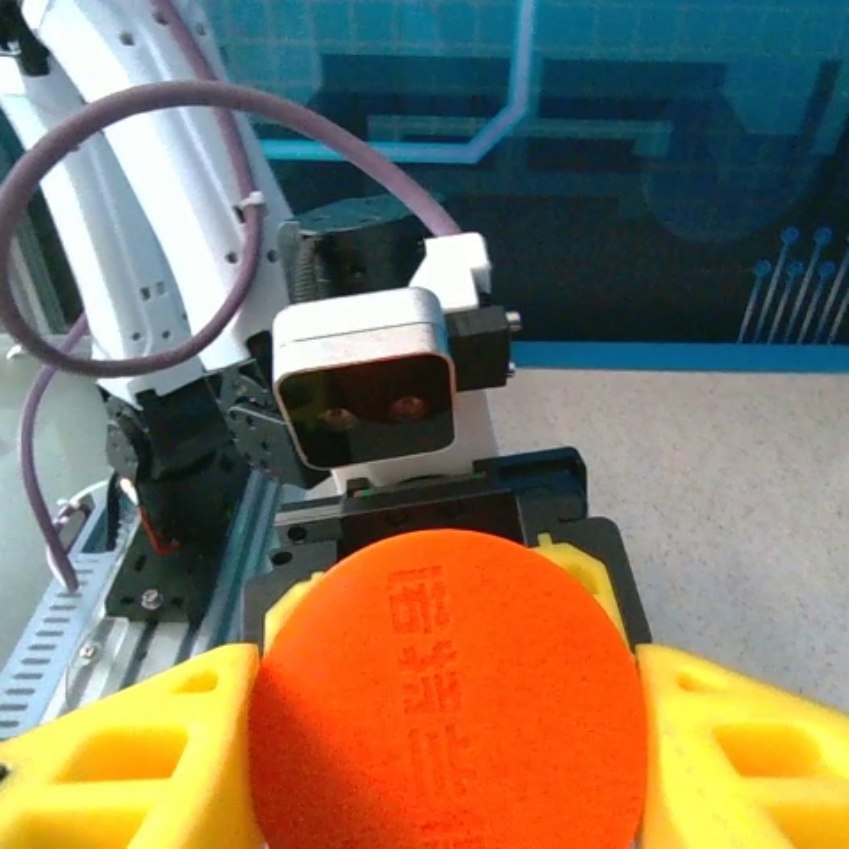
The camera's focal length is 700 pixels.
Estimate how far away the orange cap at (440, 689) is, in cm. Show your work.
Physical span ~ 4.4 cm
Edges: (253, 689), (641, 689)
Span in the image = 641 - 253 = 388 px
Distance from the camera = focal length * physical span / span in the image = 700 * 4.4 / 388 = 7.9 cm
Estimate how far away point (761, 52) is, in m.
0.64
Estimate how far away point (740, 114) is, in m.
0.67
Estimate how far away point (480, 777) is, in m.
0.07
